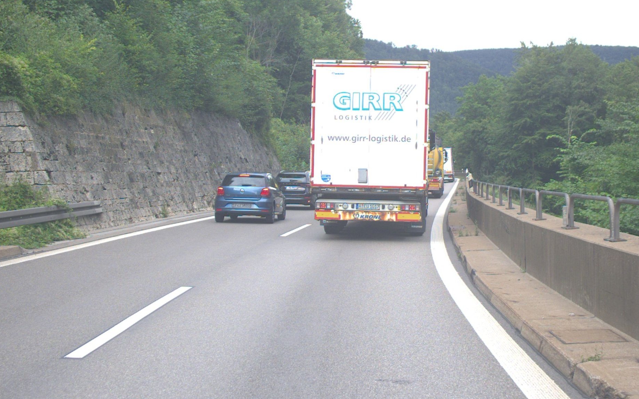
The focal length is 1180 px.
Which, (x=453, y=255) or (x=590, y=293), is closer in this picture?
(x=590, y=293)

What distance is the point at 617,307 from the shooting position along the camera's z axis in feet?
34.4

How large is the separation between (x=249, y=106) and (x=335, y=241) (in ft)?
87.9

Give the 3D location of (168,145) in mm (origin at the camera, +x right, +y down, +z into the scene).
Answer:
(-4882, -1741, 38321)

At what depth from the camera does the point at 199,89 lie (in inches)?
1779

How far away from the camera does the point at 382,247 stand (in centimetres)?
2445

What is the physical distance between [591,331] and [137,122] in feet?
87.3

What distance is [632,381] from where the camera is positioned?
8.08m

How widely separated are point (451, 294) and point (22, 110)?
46.1ft

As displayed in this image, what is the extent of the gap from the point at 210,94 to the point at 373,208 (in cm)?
2137

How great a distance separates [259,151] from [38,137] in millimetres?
29101

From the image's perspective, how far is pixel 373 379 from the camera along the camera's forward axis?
904 centimetres

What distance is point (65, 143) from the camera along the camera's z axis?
1102 inches

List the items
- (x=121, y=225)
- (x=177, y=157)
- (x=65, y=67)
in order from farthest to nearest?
(x=177, y=157), (x=121, y=225), (x=65, y=67)

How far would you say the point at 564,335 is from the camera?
1048cm

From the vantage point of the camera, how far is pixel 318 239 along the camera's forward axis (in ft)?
87.3

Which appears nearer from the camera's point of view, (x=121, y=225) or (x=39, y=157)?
(x=39, y=157)

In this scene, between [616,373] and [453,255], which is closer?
[616,373]

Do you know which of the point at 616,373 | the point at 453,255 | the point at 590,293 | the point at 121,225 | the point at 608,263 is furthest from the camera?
the point at 121,225

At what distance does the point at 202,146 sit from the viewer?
43.7 metres

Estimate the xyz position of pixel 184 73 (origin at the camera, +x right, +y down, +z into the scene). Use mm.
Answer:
(-4860, -4501, 42438)

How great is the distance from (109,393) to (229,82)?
42088 millimetres

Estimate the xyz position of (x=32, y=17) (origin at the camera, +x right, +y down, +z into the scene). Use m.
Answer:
(-7.62, -4.81, 31.37)
